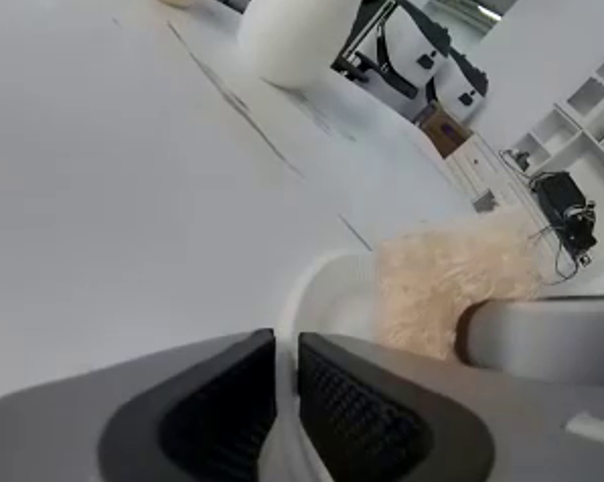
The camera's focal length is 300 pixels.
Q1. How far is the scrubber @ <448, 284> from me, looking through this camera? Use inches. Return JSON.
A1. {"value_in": 4.0}

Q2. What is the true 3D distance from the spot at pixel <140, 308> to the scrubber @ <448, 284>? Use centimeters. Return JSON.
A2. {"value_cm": 10.4}

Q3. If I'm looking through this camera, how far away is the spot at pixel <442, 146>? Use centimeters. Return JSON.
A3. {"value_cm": 217.6}

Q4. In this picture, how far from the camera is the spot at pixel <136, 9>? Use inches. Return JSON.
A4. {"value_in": 7.9}

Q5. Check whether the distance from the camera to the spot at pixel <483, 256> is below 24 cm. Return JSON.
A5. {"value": true}

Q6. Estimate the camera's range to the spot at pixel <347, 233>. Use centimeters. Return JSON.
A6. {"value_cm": 20.1}

